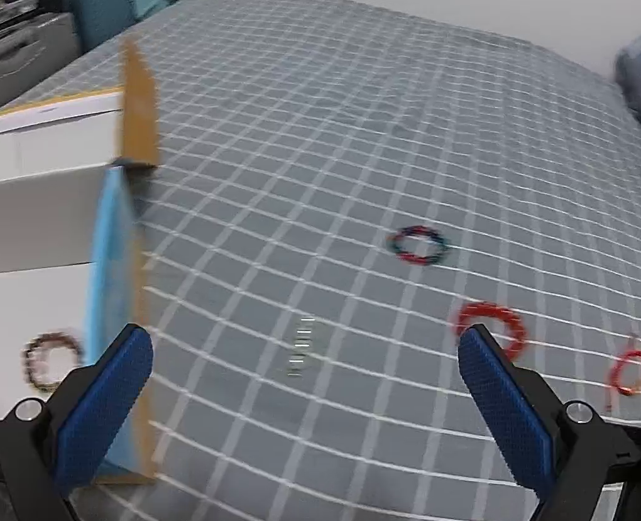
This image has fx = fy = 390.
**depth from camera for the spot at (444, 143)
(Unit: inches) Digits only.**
23.7

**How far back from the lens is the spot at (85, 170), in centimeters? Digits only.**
27.4

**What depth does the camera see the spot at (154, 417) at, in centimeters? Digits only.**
27.8

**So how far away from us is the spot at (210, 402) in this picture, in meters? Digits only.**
0.291

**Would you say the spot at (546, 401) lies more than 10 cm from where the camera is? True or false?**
False

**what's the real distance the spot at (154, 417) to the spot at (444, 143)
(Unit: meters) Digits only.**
0.570

